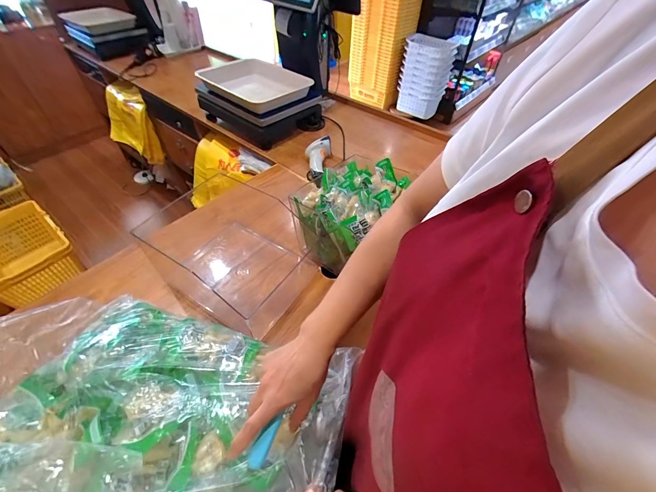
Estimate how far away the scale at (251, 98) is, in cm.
105.8
